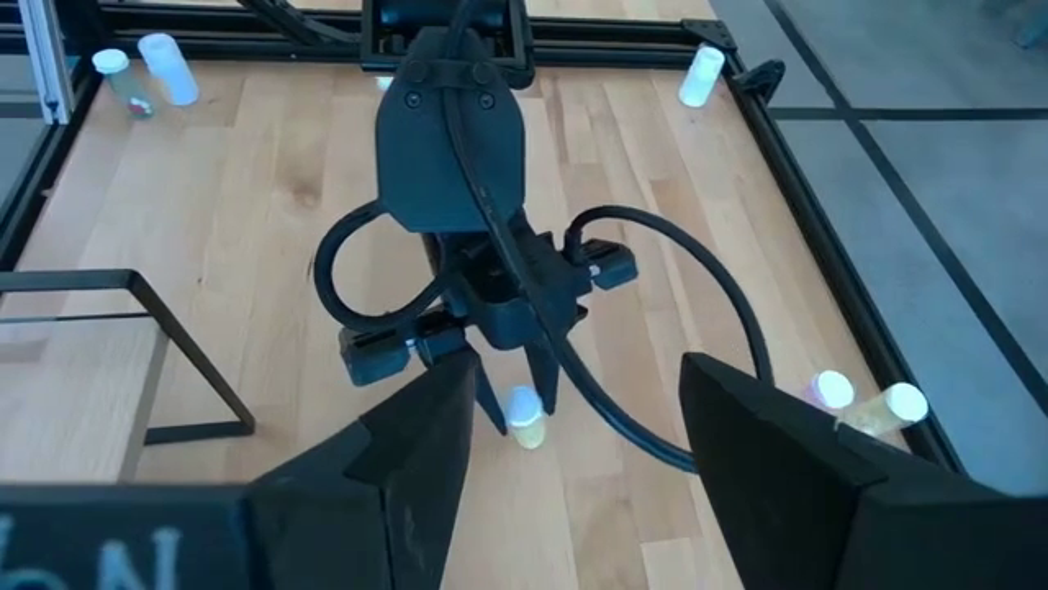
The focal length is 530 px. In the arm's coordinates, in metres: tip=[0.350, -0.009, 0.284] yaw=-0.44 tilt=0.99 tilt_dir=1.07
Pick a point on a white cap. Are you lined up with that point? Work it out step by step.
White cap: at (904, 399)
Spot straight below the gripper: (496, 574)
Gap right in the picture ~ 0.293 m
Gap up in the picture ~ 0.109 m
Picture right, in the arm's axes = (cos(yaw), sin(yaw)) = (cos(-0.44), sin(-0.44)) = (0.905, -0.426)
Picture up, in the arm's axes = (-sin(yaw), cos(yaw)) = (0.426, 0.905)
Move = gap right * picture right + gap up * picture up = 0.293 * (0.905, -0.426) + 0.109 * (0.426, 0.905) = (0.312, -0.026) m
New position = tip + move = (0.350, -0.009) + (0.312, -0.026) = (0.662, -0.035) m
Distance to move = sqrt(0.312**2 + (-0.026)**2) = 0.313 m
Lined up (within 0.02 m)? 0.313 >= 0.02, so no
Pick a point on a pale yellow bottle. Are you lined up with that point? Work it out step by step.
Pale yellow bottle: at (526, 417)
Spot straight below the gripper: (496, 574)
Gap right in the picture ~ 0.013 m
Gap up in the picture ~ 0.082 m
Picture right, in the arm's axes = (cos(yaw), sin(yaw)) = (cos(-0.44), sin(-0.44)) = (0.905, -0.426)
Picture up, in the arm's axes = (-sin(yaw), cos(yaw)) = (0.426, 0.905)
Move = gap right * picture right + gap up * picture up = 0.013 * (0.905, -0.426) + 0.082 * (0.426, 0.905) = (0.047, 0.069) m
New position = tip + move = (0.350, -0.009) + (0.047, 0.069) = (0.397, 0.060) m
Distance to move = sqrt(0.047**2 + 0.069**2) = 0.083 m
Lined up (within 0.02 m)? 0.083 >= 0.02, so no
